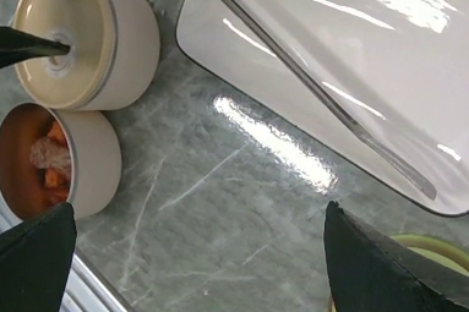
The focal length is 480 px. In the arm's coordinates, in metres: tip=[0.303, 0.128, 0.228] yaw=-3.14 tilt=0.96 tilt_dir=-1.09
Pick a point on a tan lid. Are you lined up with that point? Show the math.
Tan lid: pixel (77, 21)
Going straight down, the gripper lands at: (368, 170)
Error right in the picture ≈ -0.216 m
Error up in the picture ≈ 0.109 m
Picture right, in the arm's axes = (cos(yaw), sin(yaw)) = (cos(-3.14), sin(-3.14)) = (-1.000, -0.002)
Picture up, in the arm's axes = (-sin(yaw), cos(yaw)) = (0.002, -1.000)
Move = error right × picture right + error up × picture up = -0.216 × (-1.000, -0.002) + 0.109 × (0.002, -1.000) = (0.216, -0.109) m
Target = tip + move = (0.303, 0.128) + (0.216, -0.109) = (0.519, 0.019) m
Distance to move = √(0.216² + (-0.109)²) = 0.242 m
Lined up (within 0.02 m)? 0.242 ≥ 0.02, so no
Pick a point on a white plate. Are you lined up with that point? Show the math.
White plate: pixel (453, 61)
Going straight down, the gripper lands at: (368, 170)
Error right in the picture ≈ 0.045 m
Error up in the picture ≈ 0.067 m
Picture right, in the arm's axes = (cos(yaw), sin(yaw)) = (cos(-3.14), sin(-3.14)) = (-1.000, -0.002)
Picture up, in the arm's axes = (-sin(yaw), cos(yaw)) = (0.002, -1.000)
Move = error right × picture right + error up × picture up = 0.045 × (-1.000, -0.002) + 0.067 × (0.002, -1.000) = (-0.045, -0.067) m
Target = tip + move = (0.303, 0.128) + (-0.045, -0.067) = (0.258, 0.061) m
Distance to move = √((-0.045)² + (-0.067)²) = 0.081 m
Lined up (within 0.02 m)? 0.081 ≥ 0.02, so no
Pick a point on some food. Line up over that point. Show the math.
Food: pixel (50, 156)
Going straight down, the gripper lands at: (368, 170)
Error right in the picture ≈ -0.300 m
Error up in the picture ≈ -0.002 m
Picture right, in the arm's axes = (cos(yaw), sin(yaw)) = (cos(-3.14), sin(-3.14)) = (-1.000, -0.002)
Picture up, in the arm's axes = (-sin(yaw), cos(yaw)) = (0.002, -1.000)
Move = error right × picture right + error up × picture up = -0.300 × (-1.000, -0.002) + (-0.002) × (0.002, -1.000) = (0.300, 0.003) m
Target = tip + move = (0.303, 0.128) + (0.300, 0.003) = (0.603, 0.131) m
Distance to move = √(0.300² + 0.003²) = 0.300 m
Lined up to begin with (within 0.02 m)? 0.300 ≥ 0.02, so no
